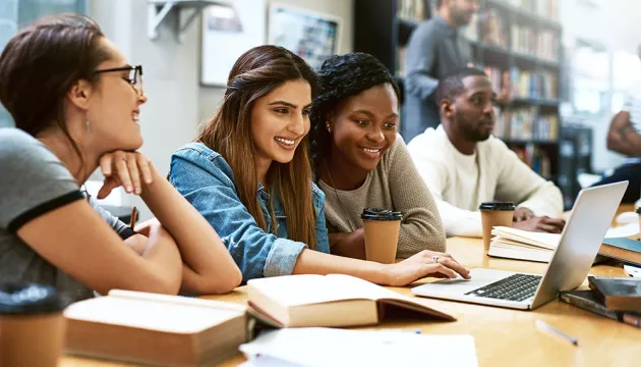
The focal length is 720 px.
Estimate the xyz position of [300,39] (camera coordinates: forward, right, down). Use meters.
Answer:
(4.47, -0.12, -0.90)

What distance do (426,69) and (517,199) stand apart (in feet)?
5.58

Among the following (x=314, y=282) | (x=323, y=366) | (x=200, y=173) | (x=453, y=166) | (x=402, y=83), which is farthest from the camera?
(x=402, y=83)

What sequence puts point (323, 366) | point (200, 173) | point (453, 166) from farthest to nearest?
point (453, 166), point (200, 173), point (323, 366)

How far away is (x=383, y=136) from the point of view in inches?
76.9

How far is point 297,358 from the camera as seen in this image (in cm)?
83

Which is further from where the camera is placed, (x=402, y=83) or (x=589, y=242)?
(x=402, y=83)

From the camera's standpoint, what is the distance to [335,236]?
1930mm

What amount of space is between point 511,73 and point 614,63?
3.07 feet

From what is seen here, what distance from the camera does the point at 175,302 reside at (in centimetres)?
95

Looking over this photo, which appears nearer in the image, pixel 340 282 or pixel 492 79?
pixel 340 282

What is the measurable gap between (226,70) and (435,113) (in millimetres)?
1346

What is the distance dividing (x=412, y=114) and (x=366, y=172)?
8.65 ft

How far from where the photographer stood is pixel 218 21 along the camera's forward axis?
154 inches

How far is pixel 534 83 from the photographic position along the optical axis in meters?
6.15

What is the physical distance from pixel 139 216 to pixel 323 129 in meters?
1.63

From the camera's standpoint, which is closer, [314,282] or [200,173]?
[314,282]

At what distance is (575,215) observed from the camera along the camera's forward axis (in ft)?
3.83

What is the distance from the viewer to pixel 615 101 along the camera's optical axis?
20.0 feet

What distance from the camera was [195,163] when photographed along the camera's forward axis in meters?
1.55

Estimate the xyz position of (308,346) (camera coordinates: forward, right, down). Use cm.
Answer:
(89, -1, 20)

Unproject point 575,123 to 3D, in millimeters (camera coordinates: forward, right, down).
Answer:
(6223, 2212, -516)

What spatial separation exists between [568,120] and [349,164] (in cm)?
470
